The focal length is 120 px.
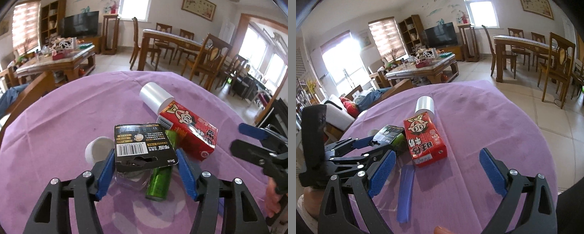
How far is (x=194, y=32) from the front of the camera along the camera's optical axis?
2.29 meters

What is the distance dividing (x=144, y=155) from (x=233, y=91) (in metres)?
3.00

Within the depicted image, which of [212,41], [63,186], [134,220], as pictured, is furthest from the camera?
[212,41]

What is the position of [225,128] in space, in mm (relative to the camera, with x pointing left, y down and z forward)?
(-178, 23, 211)

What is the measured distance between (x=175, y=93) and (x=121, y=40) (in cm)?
316.9

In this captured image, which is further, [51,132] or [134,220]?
[51,132]

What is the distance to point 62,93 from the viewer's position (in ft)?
0.70

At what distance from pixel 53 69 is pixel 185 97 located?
5.267 ft

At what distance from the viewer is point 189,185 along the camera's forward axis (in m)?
0.07

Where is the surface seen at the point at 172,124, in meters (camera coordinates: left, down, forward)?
(-0.037, 0.010, 0.149)

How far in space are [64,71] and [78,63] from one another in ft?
0.72

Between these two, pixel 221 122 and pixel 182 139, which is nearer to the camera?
pixel 182 139

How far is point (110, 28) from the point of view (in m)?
2.20

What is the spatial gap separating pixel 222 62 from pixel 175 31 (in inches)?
71.54

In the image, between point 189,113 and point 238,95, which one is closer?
point 189,113

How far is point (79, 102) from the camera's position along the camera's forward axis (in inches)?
7.92

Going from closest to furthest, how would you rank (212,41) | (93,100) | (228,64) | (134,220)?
1. (134,220)
2. (93,100)
3. (212,41)
4. (228,64)

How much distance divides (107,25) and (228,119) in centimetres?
312.6

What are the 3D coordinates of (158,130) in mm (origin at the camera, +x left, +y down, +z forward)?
(-17, 15, 135)

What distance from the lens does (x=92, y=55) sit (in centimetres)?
165.7

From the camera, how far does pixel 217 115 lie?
9.34 inches

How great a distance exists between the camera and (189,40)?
1.58 metres

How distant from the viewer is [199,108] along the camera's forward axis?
0.788 feet
